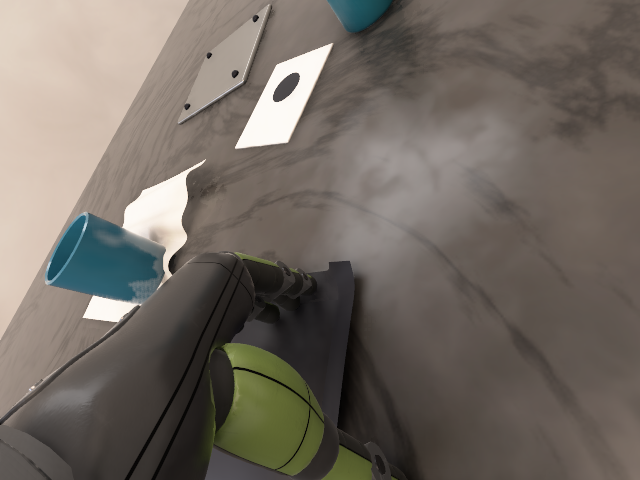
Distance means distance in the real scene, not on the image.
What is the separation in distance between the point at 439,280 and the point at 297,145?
0.20m

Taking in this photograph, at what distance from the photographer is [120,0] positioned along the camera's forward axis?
1328 mm

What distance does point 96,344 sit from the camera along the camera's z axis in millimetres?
83

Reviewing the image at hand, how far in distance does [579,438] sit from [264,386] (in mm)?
120

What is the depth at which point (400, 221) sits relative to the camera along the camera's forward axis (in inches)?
8.24

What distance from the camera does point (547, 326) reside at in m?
0.14

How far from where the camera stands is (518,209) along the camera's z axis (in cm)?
16.8

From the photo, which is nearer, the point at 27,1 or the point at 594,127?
the point at 594,127

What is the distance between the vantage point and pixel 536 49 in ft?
0.66

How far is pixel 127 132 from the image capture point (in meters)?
0.82

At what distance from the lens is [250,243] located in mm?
299

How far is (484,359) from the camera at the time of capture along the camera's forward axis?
15.0 cm

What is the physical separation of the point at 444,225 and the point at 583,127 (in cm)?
8.2

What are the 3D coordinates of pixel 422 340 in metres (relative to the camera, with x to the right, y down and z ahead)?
(0.053, 0.052, 0.170)

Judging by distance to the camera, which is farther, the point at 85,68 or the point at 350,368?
the point at 85,68

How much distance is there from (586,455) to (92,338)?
500mm

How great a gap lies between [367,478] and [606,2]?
0.903 feet

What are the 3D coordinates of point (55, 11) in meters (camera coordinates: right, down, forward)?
(-0.942, -0.814, 1.163)

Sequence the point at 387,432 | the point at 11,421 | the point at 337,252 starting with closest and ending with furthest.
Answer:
the point at 11,421 < the point at 387,432 < the point at 337,252

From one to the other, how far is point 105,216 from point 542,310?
2.302ft

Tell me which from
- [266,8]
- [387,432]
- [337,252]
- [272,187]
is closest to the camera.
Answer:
[387,432]

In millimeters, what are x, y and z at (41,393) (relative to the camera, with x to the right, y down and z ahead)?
(-58, 32, 68)

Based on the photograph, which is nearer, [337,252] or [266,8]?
[337,252]
